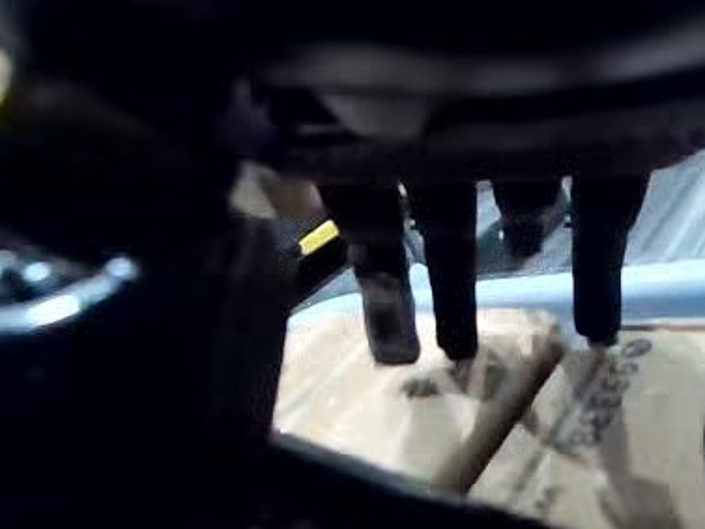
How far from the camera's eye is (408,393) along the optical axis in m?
0.150

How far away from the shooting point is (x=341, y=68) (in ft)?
0.183

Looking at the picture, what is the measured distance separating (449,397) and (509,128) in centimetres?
9.3

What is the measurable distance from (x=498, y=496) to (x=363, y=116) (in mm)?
73

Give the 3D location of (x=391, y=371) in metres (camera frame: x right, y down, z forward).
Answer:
(0.012, 0.032, 0.167)

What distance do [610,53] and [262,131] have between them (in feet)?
0.123

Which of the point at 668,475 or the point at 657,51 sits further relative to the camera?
the point at 668,475

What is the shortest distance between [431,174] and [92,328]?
0.155 feet

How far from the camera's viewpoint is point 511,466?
10.5cm

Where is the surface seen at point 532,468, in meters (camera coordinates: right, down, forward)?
(0.034, 0.039, 0.102)

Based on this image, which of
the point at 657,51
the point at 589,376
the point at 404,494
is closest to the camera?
the point at 657,51

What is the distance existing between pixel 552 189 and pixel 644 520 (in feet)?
0.197

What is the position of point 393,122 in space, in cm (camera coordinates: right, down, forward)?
(0.5, -1.5, 6.3)

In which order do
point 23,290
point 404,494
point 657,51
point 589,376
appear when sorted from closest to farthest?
1. point 657,51
2. point 23,290
3. point 404,494
4. point 589,376

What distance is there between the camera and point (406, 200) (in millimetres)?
125

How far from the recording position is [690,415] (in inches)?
3.84

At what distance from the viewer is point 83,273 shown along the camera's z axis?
0.079 metres

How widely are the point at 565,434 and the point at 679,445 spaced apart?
0.072 ft

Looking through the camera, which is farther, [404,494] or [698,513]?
[404,494]

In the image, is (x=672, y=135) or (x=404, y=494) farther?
(x=404, y=494)

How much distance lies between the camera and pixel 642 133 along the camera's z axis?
0.195 feet

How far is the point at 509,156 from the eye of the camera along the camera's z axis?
0.220 feet

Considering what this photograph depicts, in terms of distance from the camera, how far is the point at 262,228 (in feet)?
0.267
